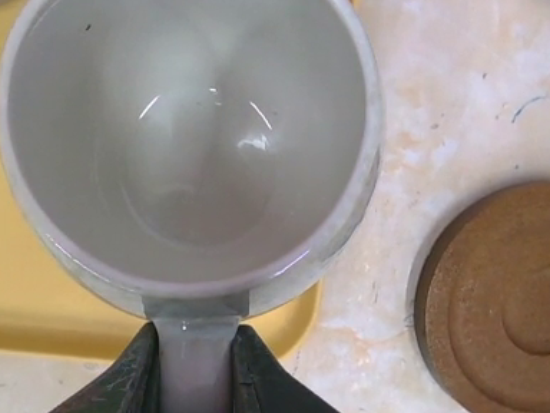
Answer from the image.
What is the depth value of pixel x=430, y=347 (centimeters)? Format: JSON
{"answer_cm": 24}
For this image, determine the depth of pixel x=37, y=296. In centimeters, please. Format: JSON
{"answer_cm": 23}
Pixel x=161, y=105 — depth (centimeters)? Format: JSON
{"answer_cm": 15}
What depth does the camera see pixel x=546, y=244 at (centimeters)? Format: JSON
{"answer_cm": 25}
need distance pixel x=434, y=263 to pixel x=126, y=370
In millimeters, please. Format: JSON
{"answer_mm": 166}
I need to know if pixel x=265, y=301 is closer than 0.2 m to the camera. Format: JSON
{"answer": true}
